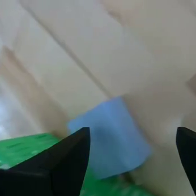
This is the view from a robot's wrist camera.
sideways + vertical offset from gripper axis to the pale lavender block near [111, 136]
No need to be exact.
left: 14 mm and down: 7 mm

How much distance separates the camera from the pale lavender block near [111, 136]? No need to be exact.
about 123 mm

